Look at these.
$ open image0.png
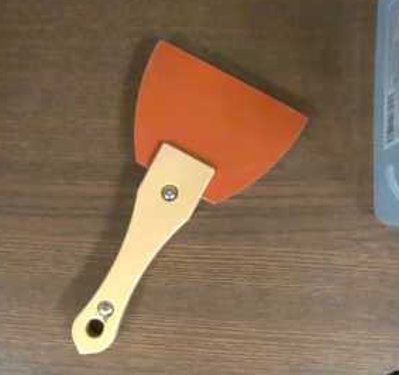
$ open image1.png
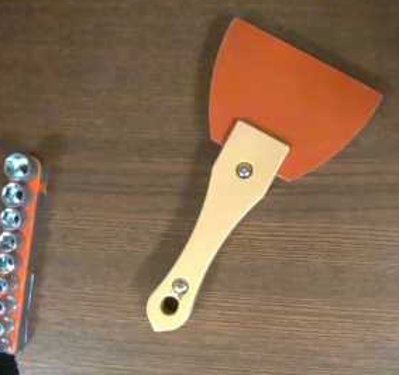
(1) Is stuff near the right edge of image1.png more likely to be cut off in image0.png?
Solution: no
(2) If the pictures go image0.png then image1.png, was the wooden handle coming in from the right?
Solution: no
